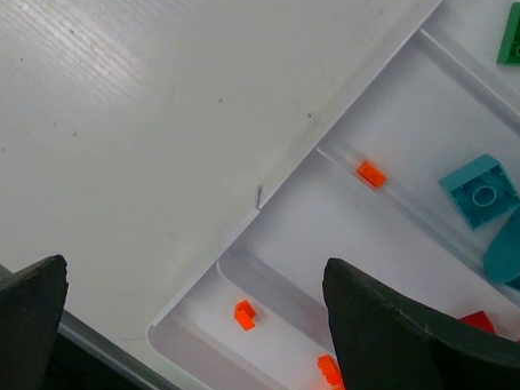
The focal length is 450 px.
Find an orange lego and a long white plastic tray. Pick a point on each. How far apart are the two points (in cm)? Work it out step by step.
Orange lego: pixel (368, 170), depth: about 28.2 cm
Long white plastic tray: pixel (442, 105), depth: about 26.7 cm
Offset in the image plane: about 5.5 cm
Depth offset = 28.2 - 26.7 = 1.5 cm
Straight-line distance = sqrt(offset in the image plane^2 + depth offset^2) = sqrt(5.5^2 + 1.5^2) = 5.7 cm
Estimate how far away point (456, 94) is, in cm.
26.3
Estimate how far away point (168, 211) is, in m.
0.328
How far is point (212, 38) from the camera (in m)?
0.278
